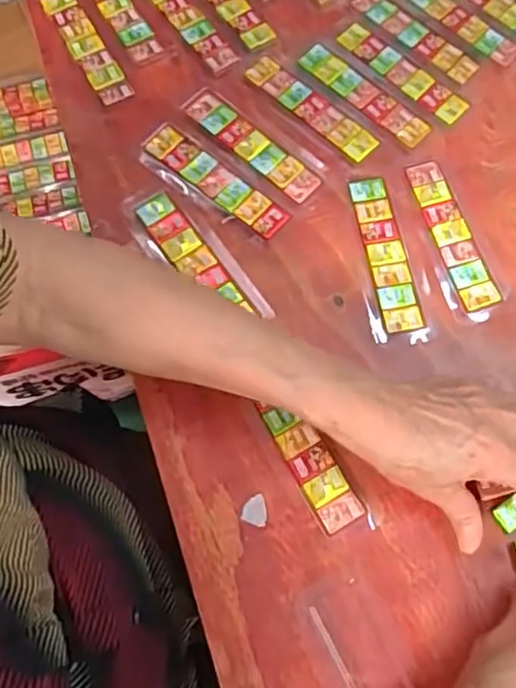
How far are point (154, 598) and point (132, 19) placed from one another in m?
0.442

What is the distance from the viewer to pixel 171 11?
50.5cm

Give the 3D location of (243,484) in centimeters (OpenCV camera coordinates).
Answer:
(-0.8, 8.8, 40.1)

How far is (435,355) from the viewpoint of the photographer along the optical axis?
1.354 ft

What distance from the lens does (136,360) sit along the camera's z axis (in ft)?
1.157

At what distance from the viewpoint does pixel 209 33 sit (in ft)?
1.633

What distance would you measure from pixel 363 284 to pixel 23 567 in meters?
0.264

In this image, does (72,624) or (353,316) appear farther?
(353,316)

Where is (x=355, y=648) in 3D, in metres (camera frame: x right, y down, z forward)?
(0.057, 0.175, 0.368)

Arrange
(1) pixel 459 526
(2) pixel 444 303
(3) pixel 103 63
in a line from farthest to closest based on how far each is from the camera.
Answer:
(3) pixel 103 63, (2) pixel 444 303, (1) pixel 459 526

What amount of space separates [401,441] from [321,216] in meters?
0.188

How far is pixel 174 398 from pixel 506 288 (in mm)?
241

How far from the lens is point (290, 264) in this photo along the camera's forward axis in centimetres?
44.3

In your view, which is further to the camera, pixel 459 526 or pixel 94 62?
pixel 94 62

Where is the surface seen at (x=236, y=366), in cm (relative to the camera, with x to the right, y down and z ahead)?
(-1.1, 1.1, 34.3)

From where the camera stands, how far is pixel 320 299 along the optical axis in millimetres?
436

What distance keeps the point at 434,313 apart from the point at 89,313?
0.737 ft

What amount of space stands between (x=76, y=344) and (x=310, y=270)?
17.0 centimetres

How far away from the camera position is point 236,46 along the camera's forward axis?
0.497 metres

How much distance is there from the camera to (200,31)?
19.64 inches

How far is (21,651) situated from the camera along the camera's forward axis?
315mm

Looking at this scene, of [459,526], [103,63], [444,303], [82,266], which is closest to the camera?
[82,266]

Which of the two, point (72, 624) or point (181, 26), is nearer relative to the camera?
point (72, 624)
